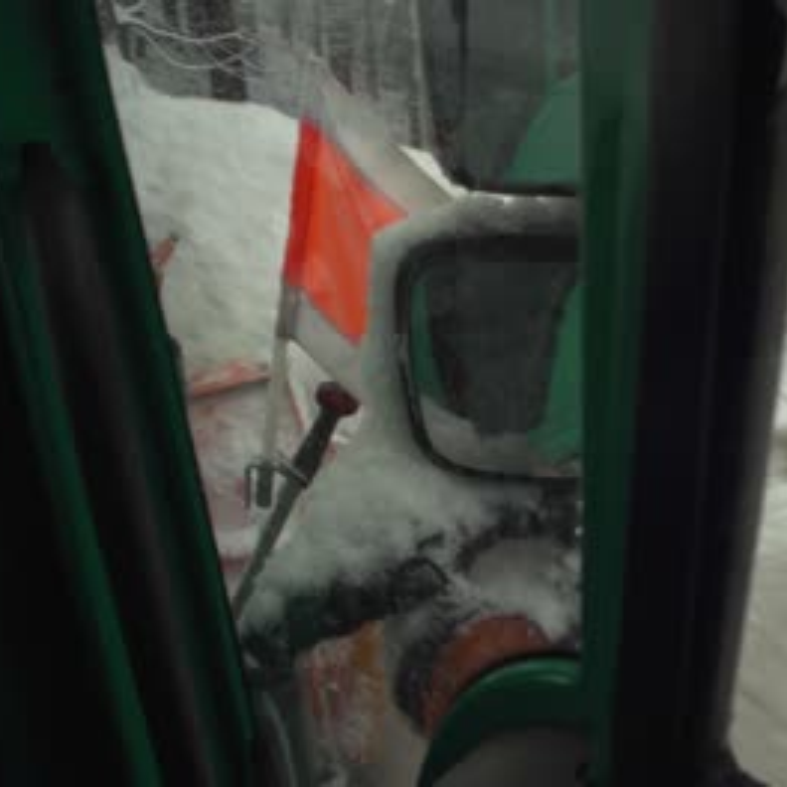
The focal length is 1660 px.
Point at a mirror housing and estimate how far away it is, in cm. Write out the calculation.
Location: (493, 353)
Edge pixels: (478, 236), (511, 478)
Apparent size = sqrt((511 - 478)^2 + (478 - 236)^2) = 244 px
Real size ≈ 23.0 cm
Depth = focal length * real size / apparent size = 1660 * 23.0 / 244 = 156.5 cm
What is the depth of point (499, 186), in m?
1.47
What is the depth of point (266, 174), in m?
1.65
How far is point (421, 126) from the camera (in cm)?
149.7
